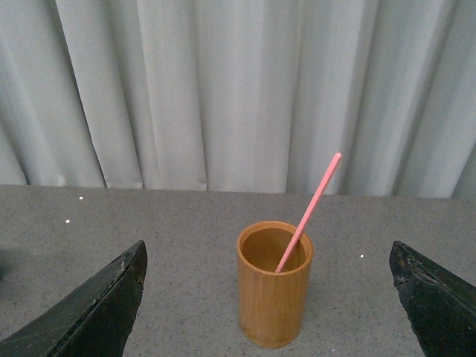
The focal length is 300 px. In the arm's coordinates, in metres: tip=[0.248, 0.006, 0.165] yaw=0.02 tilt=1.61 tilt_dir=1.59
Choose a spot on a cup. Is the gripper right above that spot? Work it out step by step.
Cup: pixel (271, 297)
Spot straight below the gripper: below the picture
Gap right in the picture ≈ 0.021 m
Gap up in the picture ≈ 0.133 m
Picture right, in the arm's axes = (cos(yaw), sin(yaw)) = (cos(0.02), sin(0.02)) = (1.000, 0.020)
Picture up, in the arm's axes = (-sin(yaw), cos(yaw)) = (-0.020, 1.000)
Move = gap right · picture right + gap up · picture up = 0.021 · (1.000, 0.020) + 0.133 · (-0.020, 1.000) = (0.018, 0.133) m
Goal = tip + move = (0.248, 0.006) + (0.018, 0.133) = (0.266, 0.139) m
Distance to move = √(0.018² + 0.133²) = 0.134 m
Lined up (within 0.02 m)? 0.134 ≥ 0.02, so no
